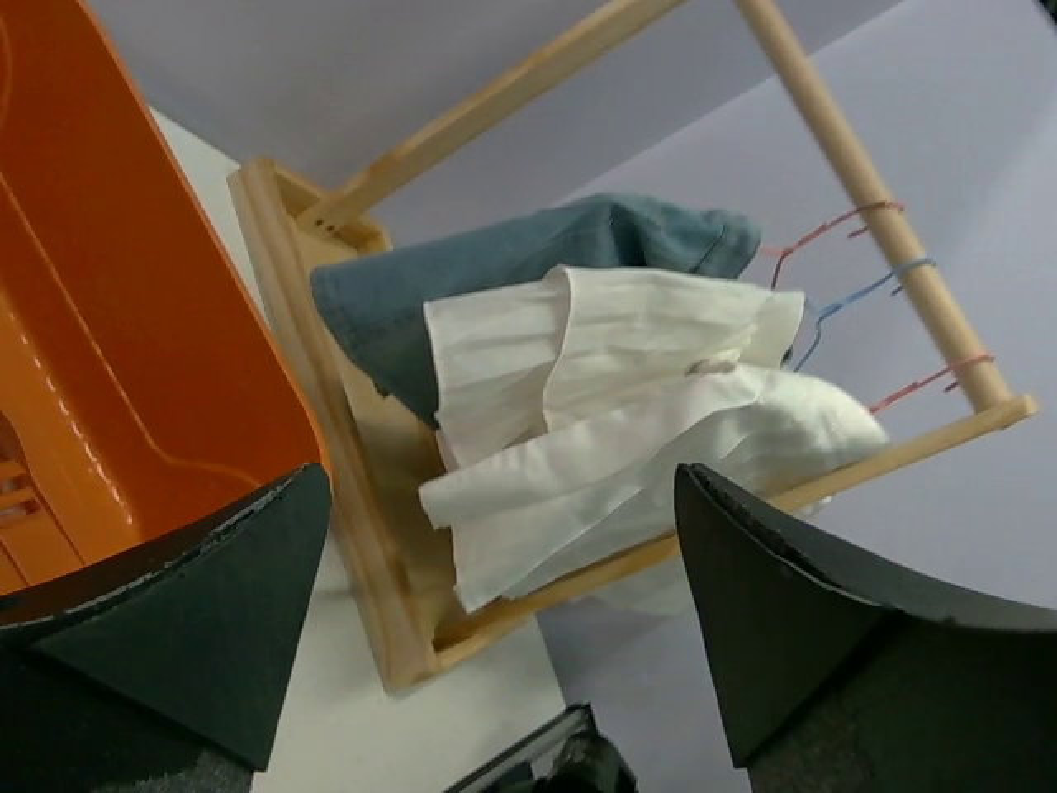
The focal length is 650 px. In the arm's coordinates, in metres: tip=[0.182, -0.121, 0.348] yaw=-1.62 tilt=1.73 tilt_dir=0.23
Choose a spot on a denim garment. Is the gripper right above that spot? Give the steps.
Denim garment: pixel (372, 296)
Where the gripper would land: left of the image
Gap right in the image ≈ 0.026 m
Gap up in the image ≈ 0.331 m
Image right, in the arm's axes = (cos(yaw), sin(yaw)) = (cos(-1.62), sin(-1.62)) = (-0.049, -0.999)
Image up, in the arm's axes = (-sin(yaw), cos(yaw)) = (0.999, -0.049)
Move = gap right * image right + gap up * image up = 0.026 * (-0.049, -0.999) + 0.331 * (0.999, -0.049) = (0.329, -0.042) m
Target = tip + move = (0.182, -0.121) + (0.329, -0.042) = (0.511, -0.163) m
Length of the move = sqrt(0.329^2 + (-0.042)^2) = 0.332 m
Lined up (within 0.02 m)? 0.332 >= 0.02, so no
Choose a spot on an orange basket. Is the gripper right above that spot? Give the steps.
Orange basket: pixel (152, 405)
Where the gripper would land: left of the image
Gap right in the image ≈ -0.013 m (measured parallel to the ground, though from here the point appears right of the landing spot)
Gap up in the image ≈ 0.215 m
Image right, in the arm's axes = (cos(yaw), sin(yaw)) = (cos(-1.62), sin(-1.62)) = (-0.049, -0.999)
Image up, in the arm's axes = (-sin(yaw), cos(yaw)) = (0.999, -0.049)
Move = gap right * image right + gap up * image up = -0.013 * (-0.049, -0.999) + 0.215 * (0.999, -0.049) = (0.215, 0.002) m
Target = tip + move = (0.182, -0.121) + (0.215, 0.002) = (0.397, -0.119) m
Length of the move = sqrt(0.215^2 + 0.002^2) = 0.215 m
Lined up (within 0.02 m)? 0.215 >= 0.02, so no
